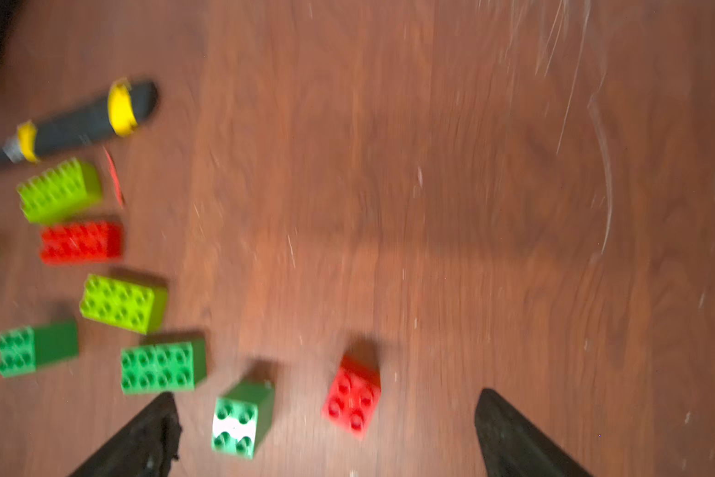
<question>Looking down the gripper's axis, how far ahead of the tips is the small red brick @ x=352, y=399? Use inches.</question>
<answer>Roughly 3.2 in.</answer>
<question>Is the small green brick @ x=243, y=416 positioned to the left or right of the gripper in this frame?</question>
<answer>The answer is left.</answer>
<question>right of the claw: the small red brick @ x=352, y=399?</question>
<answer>Yes</answer>
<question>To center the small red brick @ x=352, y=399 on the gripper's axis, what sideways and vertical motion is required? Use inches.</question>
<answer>Go 0.6 in right and 4.1 in down.</answer>
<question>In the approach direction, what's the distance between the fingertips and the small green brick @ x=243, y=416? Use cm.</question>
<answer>7.7 cm or so.</answer>
